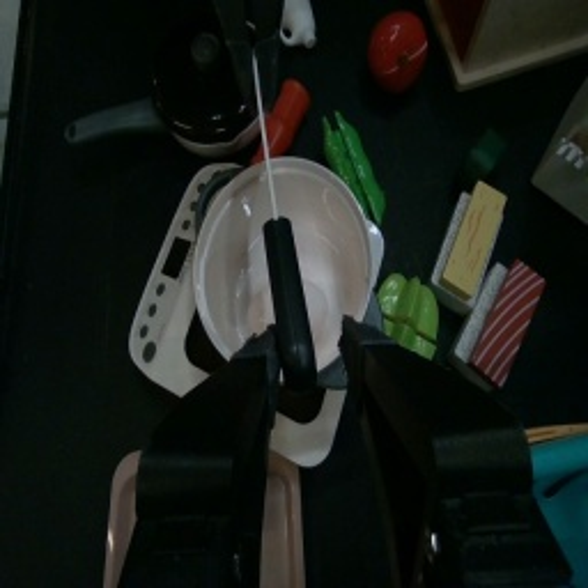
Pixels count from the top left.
I wonder if the spot at pixel (455, 70) is further away from the camera than the spot at pixel (315, 405). yes
I wonder if the spot at pixel (28, 490) is further away from the camera than the spot at pixel (93, 262). no
The spot at pixel (336, 120) from the spot at pixel (276, 127), distance? That's roughly 0.054 m.
The spot at pixel (336, 120) is how far from the camera? It's roughly 0.325 m from the lens.
Looking at this photo, what's the depth of the spot at pixel (276, 127)? Close to 0.329 m.
